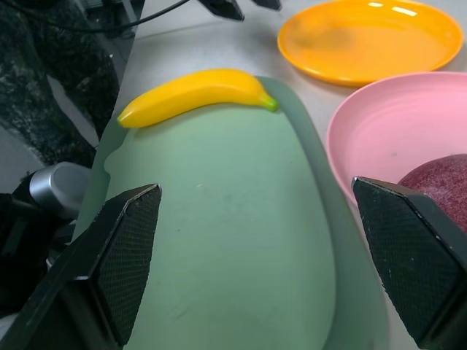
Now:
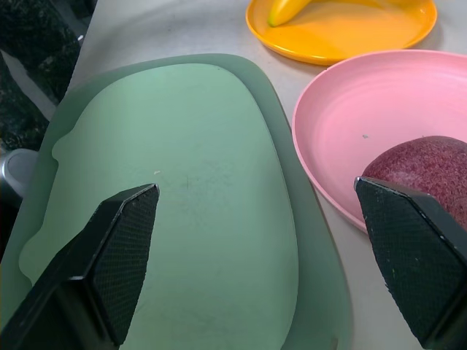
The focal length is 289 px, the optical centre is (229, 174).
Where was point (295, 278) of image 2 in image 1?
[333, 285]
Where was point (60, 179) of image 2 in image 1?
[111, 189]
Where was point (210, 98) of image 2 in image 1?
[246, 118]
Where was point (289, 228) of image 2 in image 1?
[325, 238]
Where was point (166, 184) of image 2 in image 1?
[208, 196]
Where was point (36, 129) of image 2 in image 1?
[72, 144]
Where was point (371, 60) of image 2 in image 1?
[399, 82]
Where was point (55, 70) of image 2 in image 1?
[91, 89]
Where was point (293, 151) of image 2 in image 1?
[326, 167]
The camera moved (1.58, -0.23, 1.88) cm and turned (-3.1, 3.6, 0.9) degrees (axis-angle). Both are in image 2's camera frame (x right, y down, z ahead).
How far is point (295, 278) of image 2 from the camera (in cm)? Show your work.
Same point in image 1: (333, 285)
Lens distortion: small
Without the rotation = (333, 285) rotated by (3.1, -3.6, -0.9) degrees = (313, 264)
Disparity in x = 313 - 295 = 18 px
Pixels from centre = 313 - 229 = 84 px
Depth = (focal length * move right - pixels from centre * move ahead) / disparity = (289 * 1.58 - 84 * 1.88) / 18 = (456.62 - 157.92) / 18 = 298.7 / 18 = 16.6 cm
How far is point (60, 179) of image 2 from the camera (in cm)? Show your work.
Same point in image 1: (111, 189)
Lens distortion: small
Without the rotation = (111, 189) rotated by (3.1, -3.6, -0.9) degrees = (90, 176)
Disparity in x = 90 - 60 = 30 px
Pixels from centre = 90 - 229 = -139 px
Depth = (focal length * move right - pixels from centre * move ahead) / disparity = (289 * 1.58 - (-139) * 1.88) / 30 = (456.62 - (-261.32)) / 30 = 717.94 / 30 = 23.9 cm
